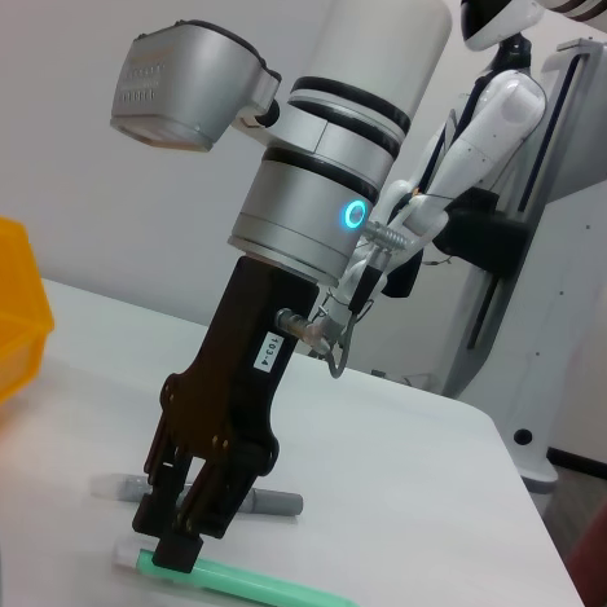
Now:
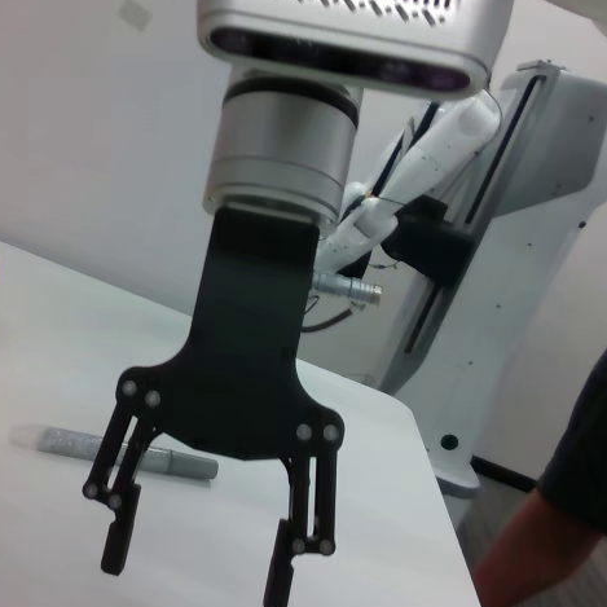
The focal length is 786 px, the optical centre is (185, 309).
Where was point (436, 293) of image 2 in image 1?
[495, 285]
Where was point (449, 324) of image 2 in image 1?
[512, 316]
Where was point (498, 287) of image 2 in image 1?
[560, 274]
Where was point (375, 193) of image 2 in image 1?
[422, 190]
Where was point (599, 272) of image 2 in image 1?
out of view
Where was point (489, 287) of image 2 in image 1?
[550, 275]
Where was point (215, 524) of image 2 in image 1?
[308, 563]
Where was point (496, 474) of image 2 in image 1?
[573, 464]
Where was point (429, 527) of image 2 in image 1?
[527, 544]
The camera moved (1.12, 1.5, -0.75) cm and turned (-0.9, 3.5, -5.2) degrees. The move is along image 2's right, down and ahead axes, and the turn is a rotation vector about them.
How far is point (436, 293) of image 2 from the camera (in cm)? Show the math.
In image 1: (495, 285)
Lens distortion: small
Corrected for the turn = (495, 285) rotated by (0.9, -3.5, 5.2) degrees = (442, 299)
Shift in x = 442 - 436 = 6 px, too small to triangulate
Estimated depth ≈ 207.1 cm
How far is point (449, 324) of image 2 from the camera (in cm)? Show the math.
In image 1: (512, 316)
Lens distortion: small
Corrected for the turn = (512, 316) rotated by (0.9, -3.5, 5.2) degrees = (456, 330)
Shift in x = 456 - 449 = 7 px, too small to triangulate
Estimated depth ≈ 205.2 cm
